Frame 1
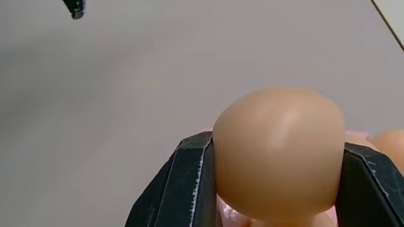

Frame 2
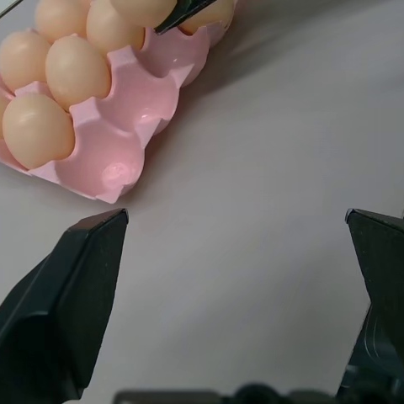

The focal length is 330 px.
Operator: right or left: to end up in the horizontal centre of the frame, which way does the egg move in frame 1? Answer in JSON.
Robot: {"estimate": "left"}
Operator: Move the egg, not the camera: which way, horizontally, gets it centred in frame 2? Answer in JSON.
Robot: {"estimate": "right"}
